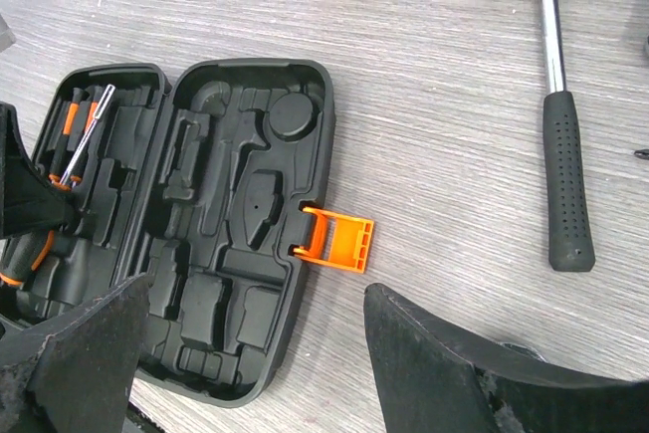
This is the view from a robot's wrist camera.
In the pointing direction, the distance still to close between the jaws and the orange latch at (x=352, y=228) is 11.1 centimetres.
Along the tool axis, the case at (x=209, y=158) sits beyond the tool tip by 19.1 centimetres.
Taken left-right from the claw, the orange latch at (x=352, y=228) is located 6.4 centimetres to the right.
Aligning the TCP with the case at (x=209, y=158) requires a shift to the left.
